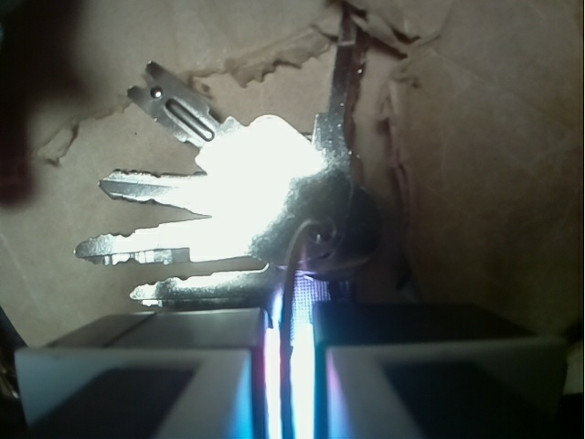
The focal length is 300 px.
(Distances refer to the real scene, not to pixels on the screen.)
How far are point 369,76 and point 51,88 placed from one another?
6.8 cm

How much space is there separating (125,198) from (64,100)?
0.025 meters

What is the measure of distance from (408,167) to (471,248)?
0.023m

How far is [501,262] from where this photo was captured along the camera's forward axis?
65 mm

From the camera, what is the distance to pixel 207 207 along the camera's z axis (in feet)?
0.215

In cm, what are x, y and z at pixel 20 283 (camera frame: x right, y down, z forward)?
(-6.1, 1.4, 6.7)

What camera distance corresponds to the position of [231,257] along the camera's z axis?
0.066 meters

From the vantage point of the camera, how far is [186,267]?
6.7 cm

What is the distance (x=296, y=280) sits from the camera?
2.60 inches

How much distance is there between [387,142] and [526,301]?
1.96 inches

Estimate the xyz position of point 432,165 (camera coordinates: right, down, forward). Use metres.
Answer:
(0.032, -0.012, 0.062)

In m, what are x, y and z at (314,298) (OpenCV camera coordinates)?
(0.008, 0.016, 0.067)

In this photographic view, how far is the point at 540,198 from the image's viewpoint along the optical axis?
6.2 centimetres

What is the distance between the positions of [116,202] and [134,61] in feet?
0.098

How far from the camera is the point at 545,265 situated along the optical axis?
6.4 centimetres

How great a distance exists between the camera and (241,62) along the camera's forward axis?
0.198 ft

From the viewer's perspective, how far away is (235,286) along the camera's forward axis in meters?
0.067
